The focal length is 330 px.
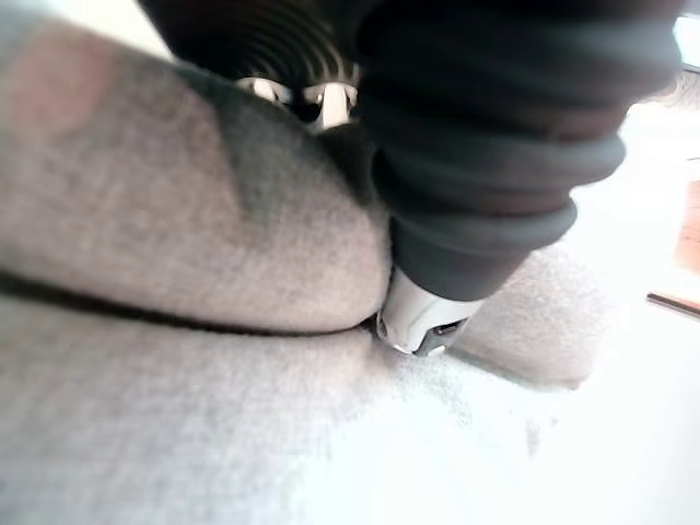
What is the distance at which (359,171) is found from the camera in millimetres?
73

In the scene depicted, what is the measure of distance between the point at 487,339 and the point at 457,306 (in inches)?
1.15

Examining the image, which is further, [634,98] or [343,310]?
[343,310]

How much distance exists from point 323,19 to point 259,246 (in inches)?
2.15

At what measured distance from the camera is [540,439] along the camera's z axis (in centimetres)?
10.6

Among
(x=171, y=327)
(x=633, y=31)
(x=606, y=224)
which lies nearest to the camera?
(x=633, y=31)

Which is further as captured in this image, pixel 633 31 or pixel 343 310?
pixel 343 310

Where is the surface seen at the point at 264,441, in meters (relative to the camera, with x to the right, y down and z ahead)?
(-0.019, 0.034, 0.067)

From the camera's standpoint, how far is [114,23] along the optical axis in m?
0.147

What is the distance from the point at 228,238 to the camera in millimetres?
62

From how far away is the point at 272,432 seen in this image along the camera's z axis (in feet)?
0.226

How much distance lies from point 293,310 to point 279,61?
68 mm

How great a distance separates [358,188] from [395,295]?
0.027 metres

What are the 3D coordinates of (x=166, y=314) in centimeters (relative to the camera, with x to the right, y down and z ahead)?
(-3.8, 0.8, 6.6)

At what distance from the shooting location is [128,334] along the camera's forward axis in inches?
2.46

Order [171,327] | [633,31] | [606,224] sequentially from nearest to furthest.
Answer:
[633,31] → [171,327] → [606,224]

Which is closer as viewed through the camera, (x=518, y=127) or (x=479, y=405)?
(x=518, y=127)

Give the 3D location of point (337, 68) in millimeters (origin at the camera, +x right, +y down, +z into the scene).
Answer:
(-6, -58, 93)

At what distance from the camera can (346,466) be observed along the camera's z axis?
0.076m

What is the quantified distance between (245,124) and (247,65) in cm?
4.2

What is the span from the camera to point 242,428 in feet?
0.216

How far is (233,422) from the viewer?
0.065m
